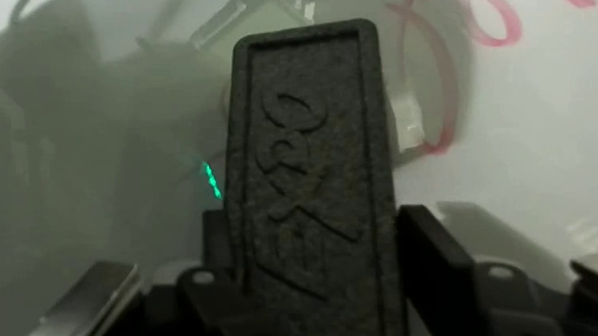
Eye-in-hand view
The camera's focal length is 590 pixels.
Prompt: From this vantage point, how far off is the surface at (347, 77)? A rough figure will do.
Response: Measured from the camera, the surface at (347, 77) is 20 centimeters away.

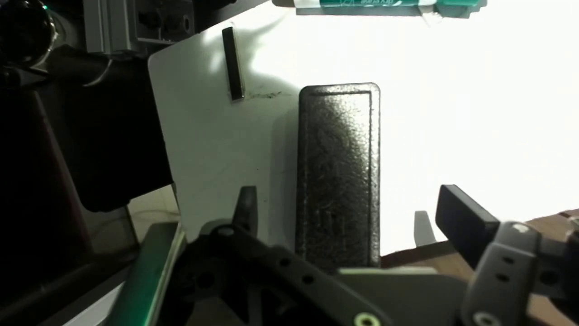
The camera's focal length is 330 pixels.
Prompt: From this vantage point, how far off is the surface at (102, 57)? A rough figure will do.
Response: Measured from the camera, the surface at (102, 57) is 29 centimeters away.

